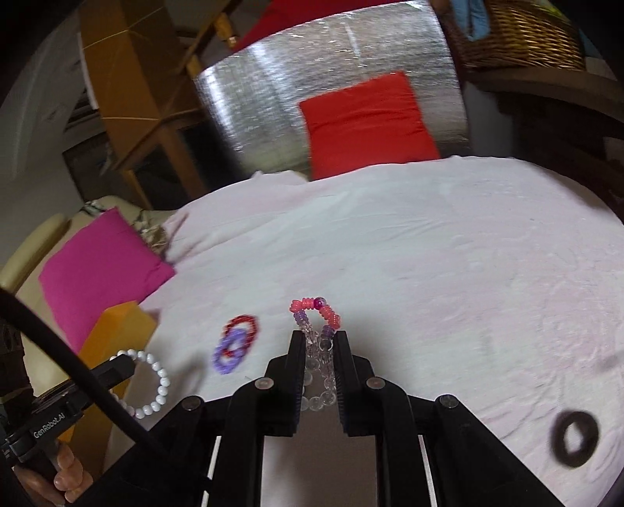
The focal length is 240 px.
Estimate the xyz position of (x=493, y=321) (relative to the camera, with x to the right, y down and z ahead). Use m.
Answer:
(0.157, 0.041, 0.166)

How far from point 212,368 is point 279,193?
0.436 m

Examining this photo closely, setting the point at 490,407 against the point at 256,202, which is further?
the point at 256,202

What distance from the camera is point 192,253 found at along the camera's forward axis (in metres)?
0.588

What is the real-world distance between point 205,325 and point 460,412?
0.327m

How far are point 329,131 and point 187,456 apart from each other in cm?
82.7

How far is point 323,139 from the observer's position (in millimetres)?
694

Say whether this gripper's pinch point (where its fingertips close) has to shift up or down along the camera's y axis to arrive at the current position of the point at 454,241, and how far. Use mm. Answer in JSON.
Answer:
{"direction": "up", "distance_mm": 77}

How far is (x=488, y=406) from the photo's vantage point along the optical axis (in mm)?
119

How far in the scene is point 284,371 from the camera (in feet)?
0.304

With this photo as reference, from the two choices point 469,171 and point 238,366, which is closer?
point 238,366

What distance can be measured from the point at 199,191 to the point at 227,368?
0.848m

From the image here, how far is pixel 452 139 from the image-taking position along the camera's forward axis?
691 millimetres

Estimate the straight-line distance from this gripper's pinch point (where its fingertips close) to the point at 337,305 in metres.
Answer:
0.124

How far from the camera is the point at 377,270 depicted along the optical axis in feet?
0.882

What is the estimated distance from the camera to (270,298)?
0.303 metres

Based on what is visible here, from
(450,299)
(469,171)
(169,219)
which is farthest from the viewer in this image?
(169,219)

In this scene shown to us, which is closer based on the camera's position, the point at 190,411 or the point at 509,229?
the point at 190,411

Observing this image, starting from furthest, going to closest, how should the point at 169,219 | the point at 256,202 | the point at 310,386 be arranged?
the point at 169,219
the point at 256,202
the point at 310,386

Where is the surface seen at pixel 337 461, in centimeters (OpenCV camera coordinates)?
(1.6, 13.3, 13.3)

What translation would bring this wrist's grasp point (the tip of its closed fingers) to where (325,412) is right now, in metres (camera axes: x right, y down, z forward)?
(0.007, 0.072, 0.037)

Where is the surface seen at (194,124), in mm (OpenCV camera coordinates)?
(-520, -645, 782)

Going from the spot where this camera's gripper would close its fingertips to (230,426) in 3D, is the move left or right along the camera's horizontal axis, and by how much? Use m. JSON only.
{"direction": "left", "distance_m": 0.027}

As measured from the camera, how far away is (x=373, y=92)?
615 mm

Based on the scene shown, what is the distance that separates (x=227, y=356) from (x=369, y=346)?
16.3 cm

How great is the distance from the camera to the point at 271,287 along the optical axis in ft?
1.048

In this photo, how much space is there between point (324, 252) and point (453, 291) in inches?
7.18
